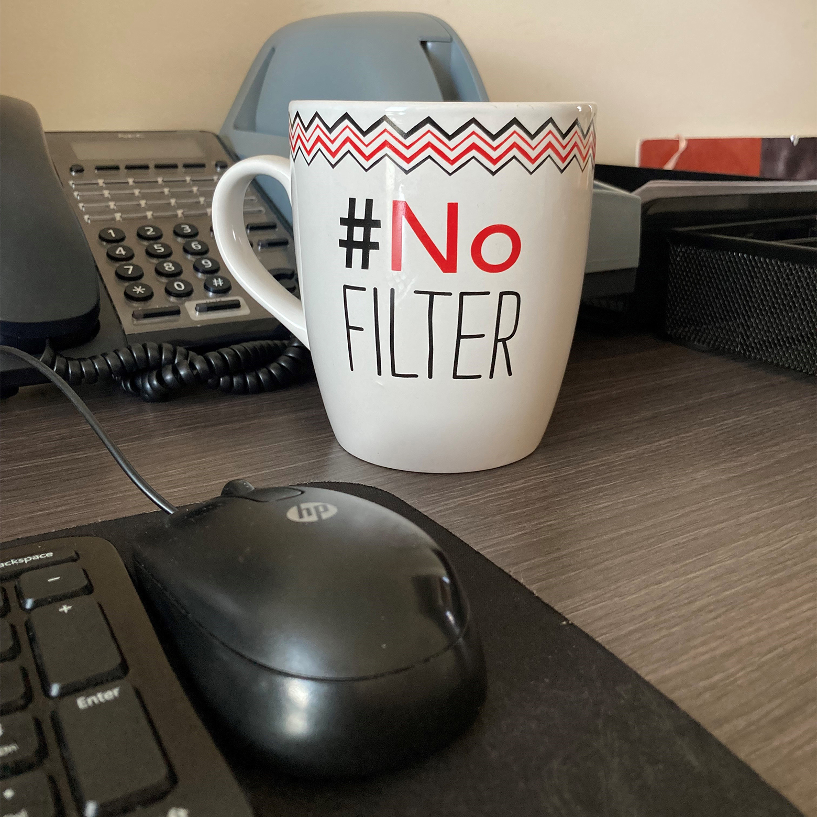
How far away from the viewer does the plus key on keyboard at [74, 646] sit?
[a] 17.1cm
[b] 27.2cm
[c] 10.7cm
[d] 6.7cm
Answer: b
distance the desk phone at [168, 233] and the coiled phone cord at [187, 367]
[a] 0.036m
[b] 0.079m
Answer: b
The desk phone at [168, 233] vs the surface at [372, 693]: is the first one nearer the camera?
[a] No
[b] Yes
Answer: a
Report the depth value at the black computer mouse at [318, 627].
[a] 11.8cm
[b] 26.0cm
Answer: b
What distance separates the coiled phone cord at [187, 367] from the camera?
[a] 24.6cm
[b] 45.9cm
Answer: b
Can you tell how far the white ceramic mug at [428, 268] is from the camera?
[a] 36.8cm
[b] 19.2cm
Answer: a
